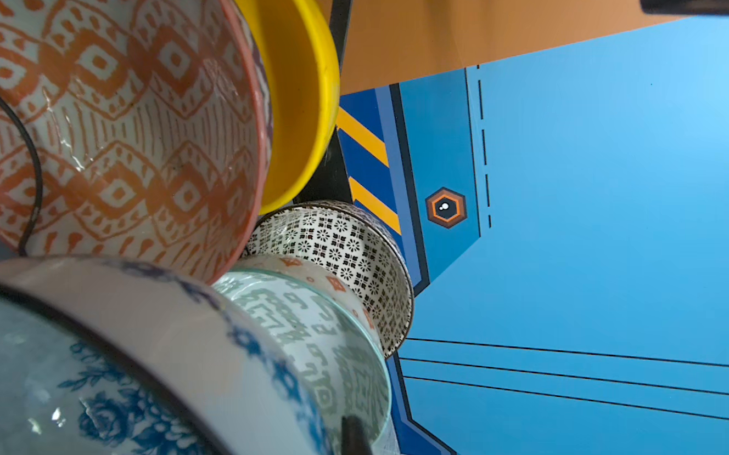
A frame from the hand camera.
Tell me how far it is between pixel x=10, y=61 and pixel x=611, y=89. [centimeters] Tell me briefly. 39.6 cm or so.
Looking at this photo, what's the depth of pixel x=467, y=273? [centimeters] Answer in a sentence. Pixel x=467, y=273 sits about 45.5 cm away.
Between pixel x=326, y=422 and pixel x=101, y=307, which is at greater depth? Answer in a sentence. That would be pixel x=326, y=422.
What's the distance from my viewpoint to pixel x=10, y=61? [centimeters] Tell me briefly. About 11.7 cm from the camera.
Estimate, in the real 3D scene, the distance from pixel x=45, y=71 to pixel x=429, y=229. [centimeters] Answer in a sentence. I get 37.5 cm.
i need the depth for pixel x=429, y=229
[centimeters] Answer in a sentence. I'd say 44.3 cm.
I need to know which is nearer the camera, pixel x=611, y=89 or pixel x=45, y=71. Answer in a sentence. Pixel x=45, y=71 is closest.
Estimate the true distance between pixel x=101, y=307 and pixel x=467, y=273. [centimeters] Tell me briefly. Best guess: 43.4 cm.
